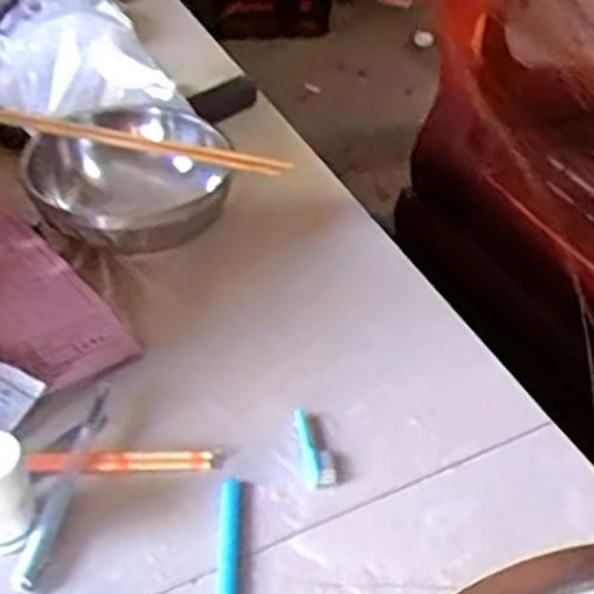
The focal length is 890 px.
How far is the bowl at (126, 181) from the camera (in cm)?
67.2
